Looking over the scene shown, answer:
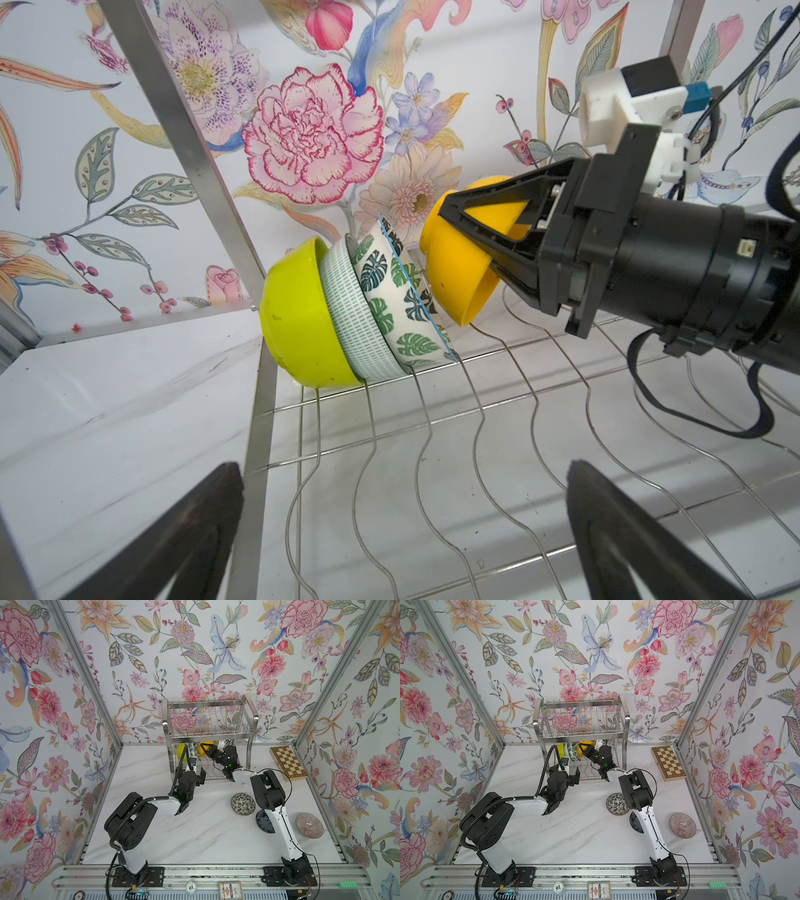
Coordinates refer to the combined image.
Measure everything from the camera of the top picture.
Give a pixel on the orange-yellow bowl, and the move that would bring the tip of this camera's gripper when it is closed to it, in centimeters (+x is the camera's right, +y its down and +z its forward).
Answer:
[454,275], offset (3.5, -6.4, 12.6)

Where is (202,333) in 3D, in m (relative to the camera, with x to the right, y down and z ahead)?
(-0.231, 0.035, 0.401)

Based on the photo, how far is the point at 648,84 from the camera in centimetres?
18.0

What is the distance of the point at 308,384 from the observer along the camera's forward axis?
9.41 inches

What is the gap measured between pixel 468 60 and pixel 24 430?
55.6 cm

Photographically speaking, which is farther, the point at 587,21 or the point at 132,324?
the point at 132,324

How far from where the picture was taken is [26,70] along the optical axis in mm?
310

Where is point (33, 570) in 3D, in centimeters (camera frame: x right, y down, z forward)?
(-25.2, 17.4, 23.9)

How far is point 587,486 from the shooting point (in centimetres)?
8.6

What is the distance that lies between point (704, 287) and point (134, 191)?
0.501 m

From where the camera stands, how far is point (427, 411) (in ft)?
0.926

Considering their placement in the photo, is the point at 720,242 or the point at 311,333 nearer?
the point at 720,242

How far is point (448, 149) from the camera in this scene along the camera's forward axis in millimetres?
393

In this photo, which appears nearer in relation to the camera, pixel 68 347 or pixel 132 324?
pixel 68 347

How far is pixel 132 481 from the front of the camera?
0.907 feet

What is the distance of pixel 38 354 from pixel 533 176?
574mm

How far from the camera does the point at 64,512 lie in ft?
0.870

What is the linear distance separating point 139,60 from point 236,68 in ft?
0.480
